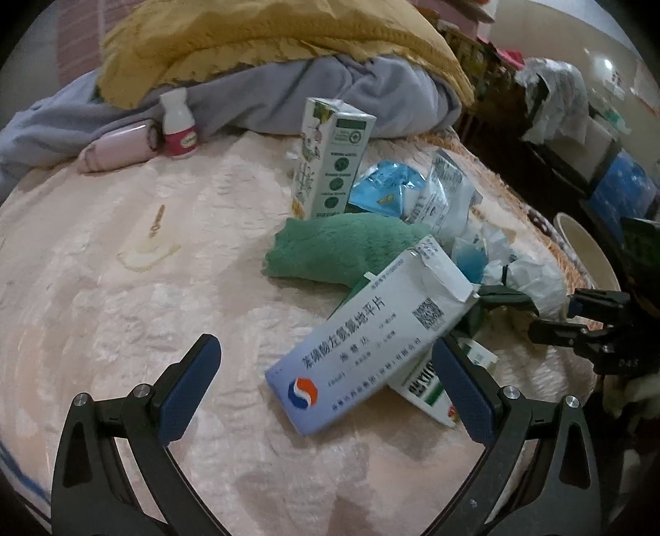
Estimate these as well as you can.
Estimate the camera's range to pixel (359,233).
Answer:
17.9 centimetres
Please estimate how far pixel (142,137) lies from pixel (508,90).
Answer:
152.1 centimetres
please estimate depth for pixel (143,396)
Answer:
6.0 centimetres
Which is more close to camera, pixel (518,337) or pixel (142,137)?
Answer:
pixel (518,337)
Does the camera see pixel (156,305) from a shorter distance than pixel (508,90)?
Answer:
yes
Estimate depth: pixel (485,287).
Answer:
14.2 centimetres
